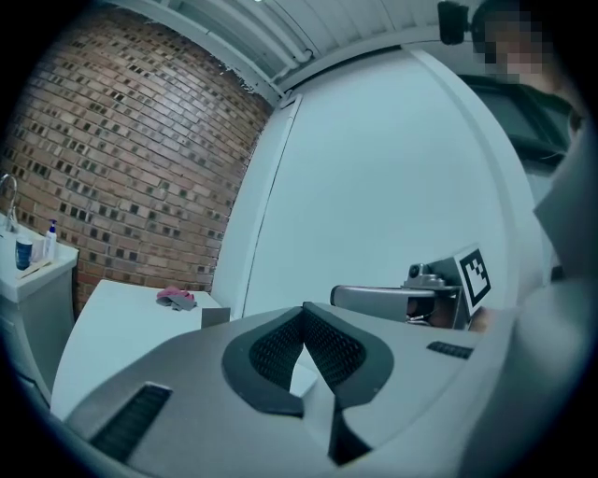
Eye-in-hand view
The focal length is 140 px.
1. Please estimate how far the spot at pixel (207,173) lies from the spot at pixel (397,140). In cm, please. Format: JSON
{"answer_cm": 107}
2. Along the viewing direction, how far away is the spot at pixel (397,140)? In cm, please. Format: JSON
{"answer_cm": 41}
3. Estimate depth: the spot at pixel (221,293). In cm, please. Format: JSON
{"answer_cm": 77}
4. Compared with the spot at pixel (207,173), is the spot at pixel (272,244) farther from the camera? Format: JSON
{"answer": false}
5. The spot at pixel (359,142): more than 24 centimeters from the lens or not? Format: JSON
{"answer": true}
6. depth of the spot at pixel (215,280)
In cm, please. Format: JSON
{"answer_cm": 86}
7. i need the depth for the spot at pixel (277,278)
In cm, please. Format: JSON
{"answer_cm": 56}
